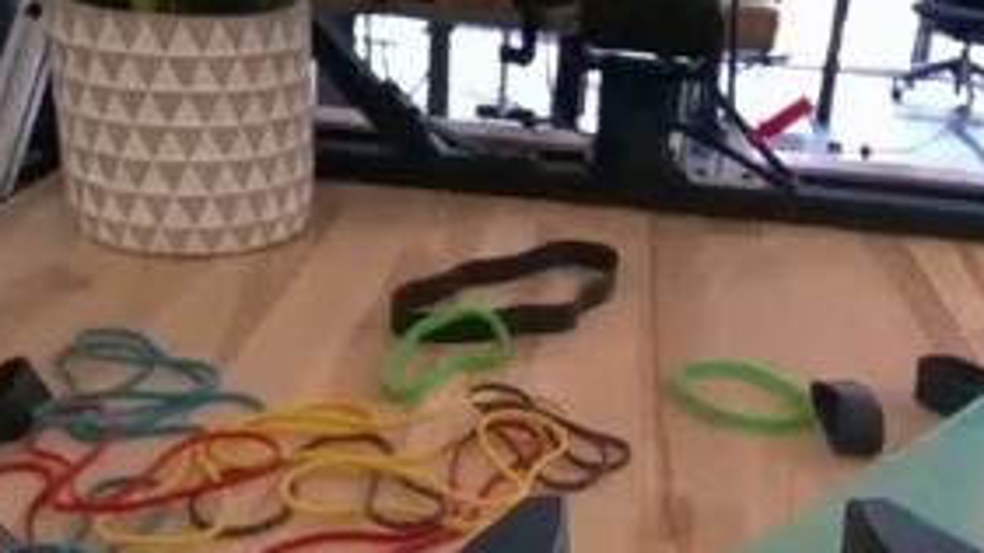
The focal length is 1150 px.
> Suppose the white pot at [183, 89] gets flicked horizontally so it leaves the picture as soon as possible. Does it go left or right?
Left.
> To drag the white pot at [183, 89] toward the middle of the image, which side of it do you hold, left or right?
Right.
